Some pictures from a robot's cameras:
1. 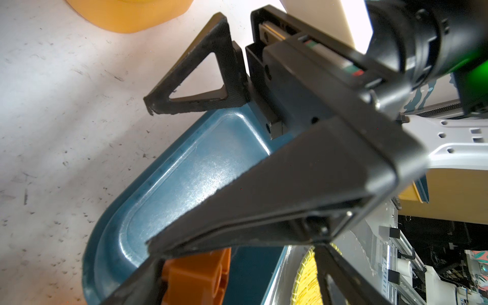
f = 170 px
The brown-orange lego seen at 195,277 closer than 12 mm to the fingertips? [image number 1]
no

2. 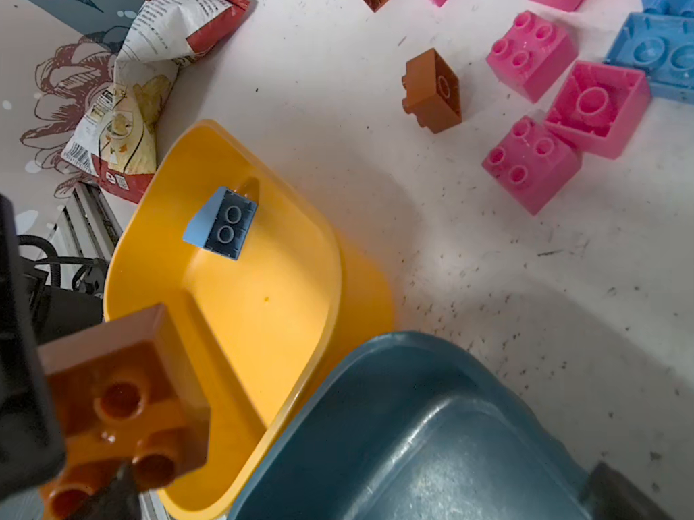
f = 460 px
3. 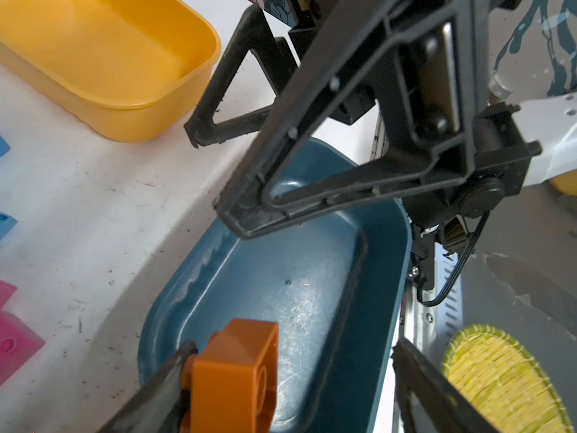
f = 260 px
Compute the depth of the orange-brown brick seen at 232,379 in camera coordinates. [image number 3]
about 70 mm

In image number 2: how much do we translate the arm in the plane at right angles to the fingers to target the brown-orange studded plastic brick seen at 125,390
50 mm to the left / 17 mm up

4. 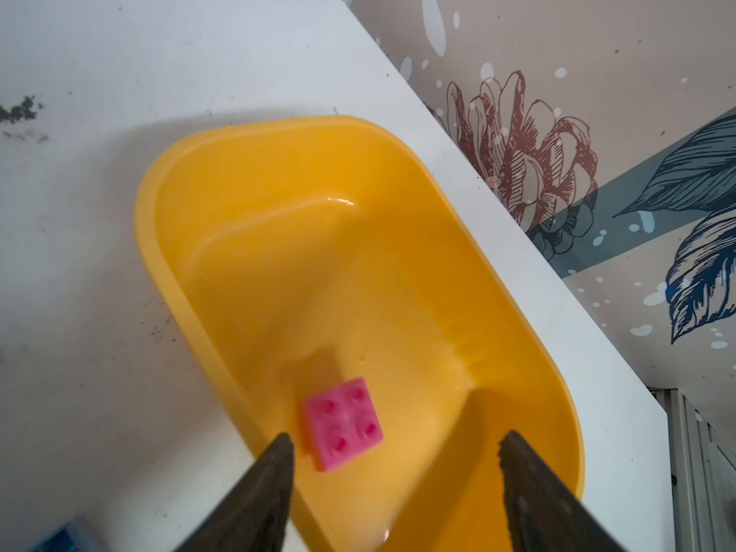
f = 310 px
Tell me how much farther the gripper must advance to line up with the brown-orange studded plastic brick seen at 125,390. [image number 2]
about 11 mm

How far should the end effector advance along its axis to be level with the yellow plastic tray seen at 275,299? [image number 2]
about 210 mm

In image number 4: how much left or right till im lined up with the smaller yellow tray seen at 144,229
86 mm to the left

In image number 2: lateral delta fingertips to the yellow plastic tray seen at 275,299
62 mm to the left

